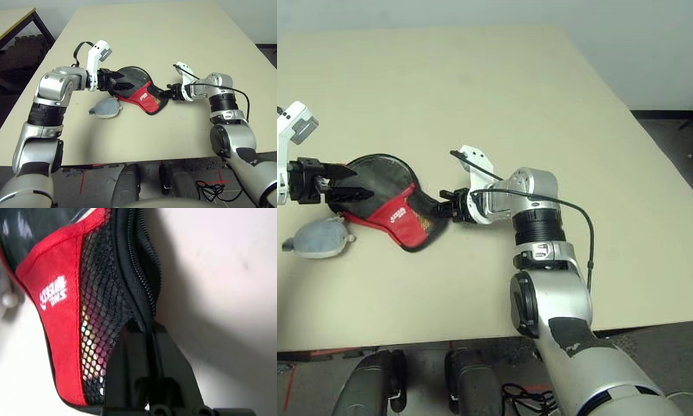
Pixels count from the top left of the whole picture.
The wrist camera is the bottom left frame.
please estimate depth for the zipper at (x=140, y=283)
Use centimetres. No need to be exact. 12 centimetres
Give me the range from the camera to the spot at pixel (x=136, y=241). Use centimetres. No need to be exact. 13 centimetres
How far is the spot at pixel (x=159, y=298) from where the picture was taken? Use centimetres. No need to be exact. 15 centimetres
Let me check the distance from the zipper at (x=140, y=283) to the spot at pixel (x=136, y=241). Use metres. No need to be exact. 0.03 metres
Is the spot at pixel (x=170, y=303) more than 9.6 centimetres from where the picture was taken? yes
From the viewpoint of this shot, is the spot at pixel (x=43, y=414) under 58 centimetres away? yes
